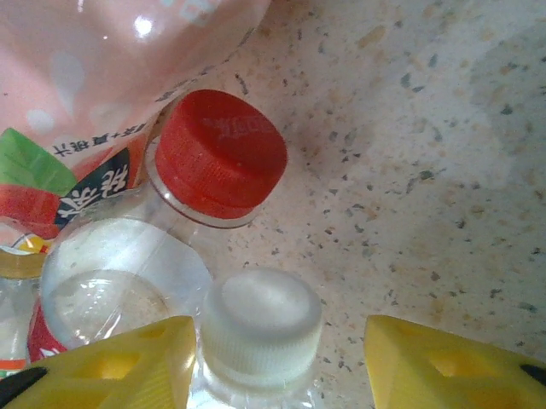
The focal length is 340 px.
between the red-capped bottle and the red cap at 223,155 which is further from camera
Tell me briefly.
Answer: Looks like the red-capped bottle.
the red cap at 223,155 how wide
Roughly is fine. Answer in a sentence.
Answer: I'd say 3 cm.
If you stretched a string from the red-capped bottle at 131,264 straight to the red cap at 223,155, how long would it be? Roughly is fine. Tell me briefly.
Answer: Roughly 5 cm in a straight line.
